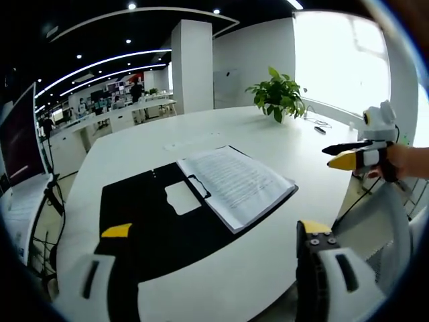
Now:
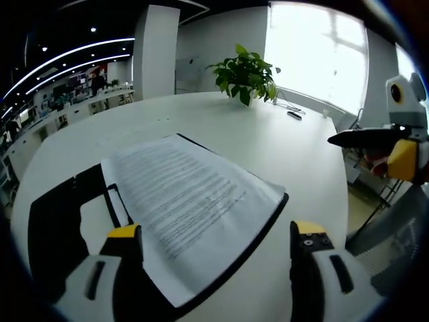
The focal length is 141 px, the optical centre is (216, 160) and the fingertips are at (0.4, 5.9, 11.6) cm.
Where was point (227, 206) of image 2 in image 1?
[262, 187]
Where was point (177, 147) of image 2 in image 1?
[231, 155]
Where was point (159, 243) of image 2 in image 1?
[226, 202]
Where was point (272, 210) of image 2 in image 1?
[285, 191]
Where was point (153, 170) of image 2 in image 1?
[219, 168]
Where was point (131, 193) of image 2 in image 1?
[208, 179]
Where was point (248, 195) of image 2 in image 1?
[273, 183]
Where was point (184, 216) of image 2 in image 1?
[239, 190]
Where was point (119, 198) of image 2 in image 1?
[199, 182]
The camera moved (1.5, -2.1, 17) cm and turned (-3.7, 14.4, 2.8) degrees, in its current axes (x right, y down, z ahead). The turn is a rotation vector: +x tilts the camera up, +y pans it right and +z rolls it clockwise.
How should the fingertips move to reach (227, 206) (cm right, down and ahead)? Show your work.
In image 1: (262, 187)
Lens distortion: small
With the camera's turn undone = (262, 187) rotated by (3.7, -14.4, -2.8) degrees = (226, 175)
Disparity in y = 175 - 206 = -31 px
Pixels from centre = 175 - 160 = 15 px
Depth = (focal length × move down - pixels from centre × move ahead) / disparity = (141 × (-2.1) - 15 × 17) / (-31) = (-296.1 - 255) / (-31) = -551.1 / (-31) = 17.8 cm
Right of the camera ≈ 1.5 cm
Down from the camera ≈ 6.0 cm
Offset = (right, down, depth) - fingertips = (1.5, 6.0, 17.8) - (0.4, 5.9, 11.6) = (1.1, 0.1, 6.2) cm
Is that point where the fingertips would close? no
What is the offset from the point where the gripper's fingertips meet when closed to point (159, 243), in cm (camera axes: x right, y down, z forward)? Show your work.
In image 1: (226, 202)
Lens distortion: too large to triangulate
Depth by eye ≈ 12.6 cm
Right of the camera ≈ -6.2 cm
Down from the camera ≈ 9.1 cm
Offset = (right, down, depth) - fingertips = (-6.2, 9.1, 12.6) - (0.4, 5.9, 11.6) = (-6.6, 3.2, 1.0) cm
Is that point where the fingertips would close? no
